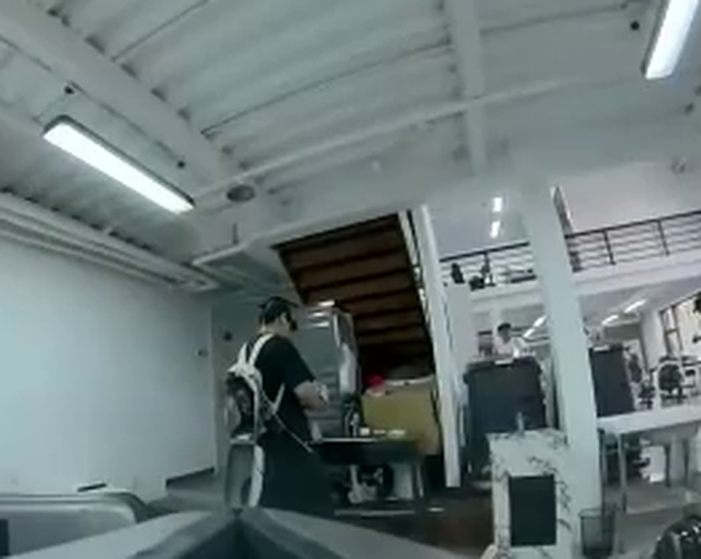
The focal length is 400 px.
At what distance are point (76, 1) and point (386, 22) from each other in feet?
4.819

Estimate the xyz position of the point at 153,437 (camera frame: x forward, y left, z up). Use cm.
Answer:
(339.8, 185.4, -154.1)

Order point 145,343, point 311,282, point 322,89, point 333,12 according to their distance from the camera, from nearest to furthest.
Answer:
point 333,12 → point 322,89 → point 145,343 → point 311,282

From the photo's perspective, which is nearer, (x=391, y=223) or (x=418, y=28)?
(x=418, y=28)

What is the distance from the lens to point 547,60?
2.281m

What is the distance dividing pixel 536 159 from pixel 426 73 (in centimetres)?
127.1

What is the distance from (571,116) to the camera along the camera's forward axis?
2.832 metres

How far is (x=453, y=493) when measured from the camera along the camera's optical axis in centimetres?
284.7

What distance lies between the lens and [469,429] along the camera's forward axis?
120.22 inches

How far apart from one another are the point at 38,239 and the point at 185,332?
206.0 cm

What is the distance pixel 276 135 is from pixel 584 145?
2.338 meters

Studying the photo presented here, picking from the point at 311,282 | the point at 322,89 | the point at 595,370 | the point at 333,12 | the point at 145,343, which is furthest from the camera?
the point at 311,282

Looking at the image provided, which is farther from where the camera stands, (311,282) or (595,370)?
(311,282)

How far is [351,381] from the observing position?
3.473 metres

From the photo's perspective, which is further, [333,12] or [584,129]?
[584,129]

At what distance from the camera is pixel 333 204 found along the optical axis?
339.6 centimetres

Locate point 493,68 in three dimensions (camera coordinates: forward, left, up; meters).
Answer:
(2.323, -0.886, 1.243)

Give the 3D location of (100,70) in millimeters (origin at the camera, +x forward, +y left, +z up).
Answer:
(1630, 1168, 1072)

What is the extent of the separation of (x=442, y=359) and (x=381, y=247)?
4.167ft

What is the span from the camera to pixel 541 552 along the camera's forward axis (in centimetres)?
203.0

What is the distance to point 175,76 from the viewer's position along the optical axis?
1.938 meters

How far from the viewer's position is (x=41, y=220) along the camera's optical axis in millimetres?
2298

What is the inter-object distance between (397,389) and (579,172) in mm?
2180
